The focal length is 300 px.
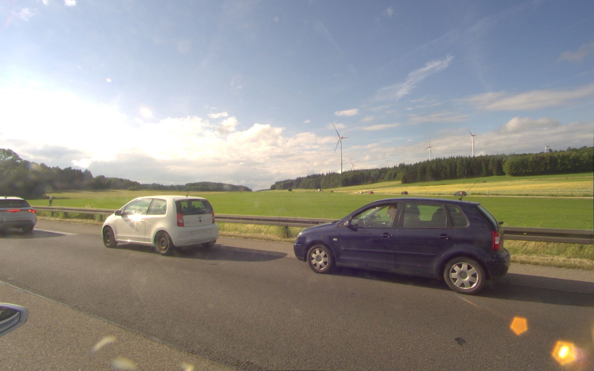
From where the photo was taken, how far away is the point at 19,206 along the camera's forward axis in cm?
1176

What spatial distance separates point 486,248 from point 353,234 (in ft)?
6.71

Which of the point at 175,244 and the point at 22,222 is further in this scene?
the point at 22,222

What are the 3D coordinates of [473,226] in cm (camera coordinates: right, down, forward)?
(267, 51, 461)

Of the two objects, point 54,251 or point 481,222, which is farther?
point 54,251

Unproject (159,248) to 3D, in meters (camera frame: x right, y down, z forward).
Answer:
(-3.47, 1.38, 7.62)

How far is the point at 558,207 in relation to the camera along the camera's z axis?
45822 mm

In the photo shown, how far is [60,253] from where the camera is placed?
309 inches

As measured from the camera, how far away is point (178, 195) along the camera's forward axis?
8.16 meters

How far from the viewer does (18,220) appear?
11.7 m

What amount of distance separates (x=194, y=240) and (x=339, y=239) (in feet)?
13.2

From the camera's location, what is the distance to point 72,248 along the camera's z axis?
8381mm

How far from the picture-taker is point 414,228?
5683 millimetres

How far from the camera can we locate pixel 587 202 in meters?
54.6

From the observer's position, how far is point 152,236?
7.75 meters

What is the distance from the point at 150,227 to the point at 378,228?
5.68m

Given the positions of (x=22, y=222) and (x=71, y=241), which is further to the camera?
(x=22, y=222)

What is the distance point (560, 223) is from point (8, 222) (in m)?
37.8

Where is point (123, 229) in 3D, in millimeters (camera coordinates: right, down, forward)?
(-4783, 1022, 8373)

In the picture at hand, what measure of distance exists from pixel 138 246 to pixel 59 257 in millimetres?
1926

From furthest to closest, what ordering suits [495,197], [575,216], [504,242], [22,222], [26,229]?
1. [495,197]
2. [575,216]
3. [26,229]
4. [22,222]
5. [504,242]

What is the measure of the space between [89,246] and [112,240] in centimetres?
86

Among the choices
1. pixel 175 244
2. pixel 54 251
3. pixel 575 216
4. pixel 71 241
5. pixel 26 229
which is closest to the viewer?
pixel 175 244
